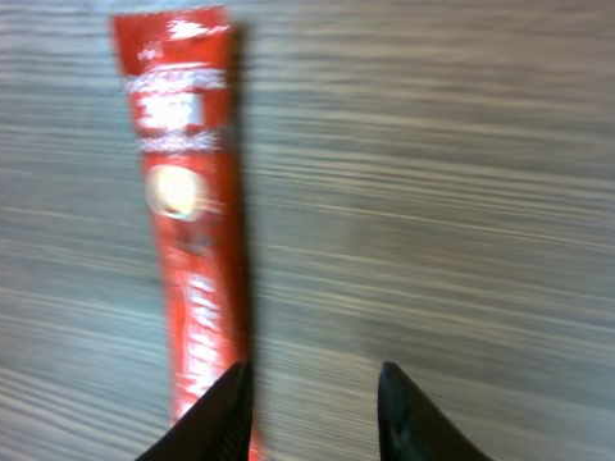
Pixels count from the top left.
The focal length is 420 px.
Distance, the point at 331,243 to the point at 550,36? In centimeters, please.

~8.0 cm

At what distance from the camera does the point at 224,307 appear? In centimeters, please.

~13.6 cm

does the point at 550,36 sit closer to the lens than the point at 449,284 does

Yes

How much more remote from the camera is the point at 128,409 than the point at 331,243? In centimeters, please.

~4.0 cm

